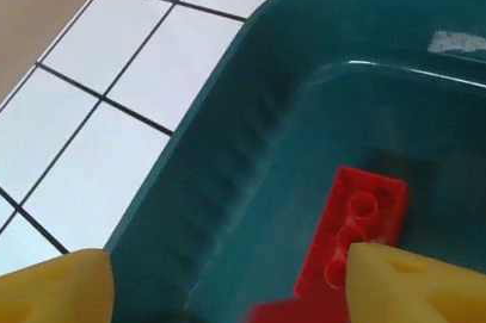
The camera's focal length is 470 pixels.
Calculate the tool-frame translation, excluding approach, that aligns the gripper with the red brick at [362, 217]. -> Right by 0.062 metres, down by 0.069 metres
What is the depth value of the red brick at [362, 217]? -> Approx. 0.209 metres
